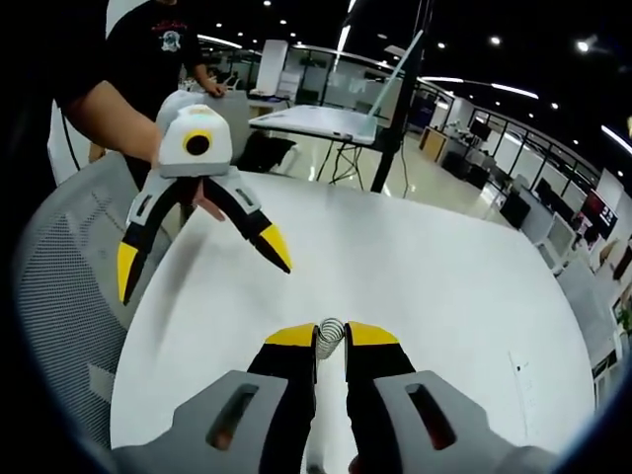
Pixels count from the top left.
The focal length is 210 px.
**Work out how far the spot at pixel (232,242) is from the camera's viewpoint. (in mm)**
I'd say 301 mm.

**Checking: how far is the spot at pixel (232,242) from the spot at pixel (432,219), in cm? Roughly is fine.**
My estimate is 47 cm.

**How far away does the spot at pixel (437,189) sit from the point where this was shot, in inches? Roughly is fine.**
It's 120 in away.

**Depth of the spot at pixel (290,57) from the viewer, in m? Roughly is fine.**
It's 3.87 m away.

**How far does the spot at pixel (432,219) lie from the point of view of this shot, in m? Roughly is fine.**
Close to 0.49 m.

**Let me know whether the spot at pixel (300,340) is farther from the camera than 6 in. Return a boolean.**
false

